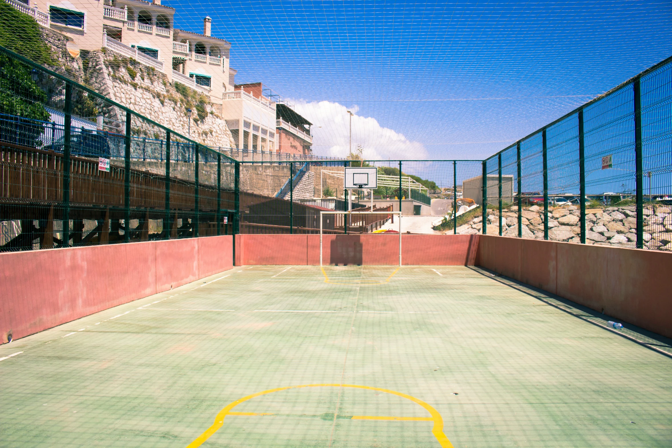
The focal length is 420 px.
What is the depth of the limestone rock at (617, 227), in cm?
714.5
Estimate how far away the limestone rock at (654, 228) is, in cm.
600.0
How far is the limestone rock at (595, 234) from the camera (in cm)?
786.3
